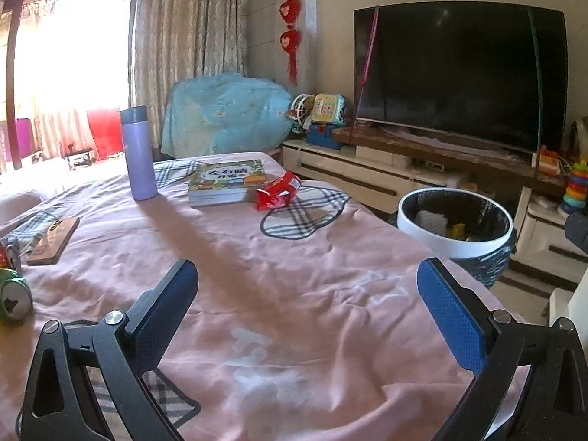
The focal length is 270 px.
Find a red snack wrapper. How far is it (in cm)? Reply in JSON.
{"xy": [278, 193], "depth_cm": 43.1}
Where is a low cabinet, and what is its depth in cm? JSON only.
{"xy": [382, 173], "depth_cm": 130.2}
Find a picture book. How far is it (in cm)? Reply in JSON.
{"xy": [226, 182], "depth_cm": 50.6}
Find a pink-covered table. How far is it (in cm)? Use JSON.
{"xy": [304, 320], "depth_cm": 22.8}
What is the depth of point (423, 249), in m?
0.320
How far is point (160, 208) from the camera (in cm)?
44.3
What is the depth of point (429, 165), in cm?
127.6
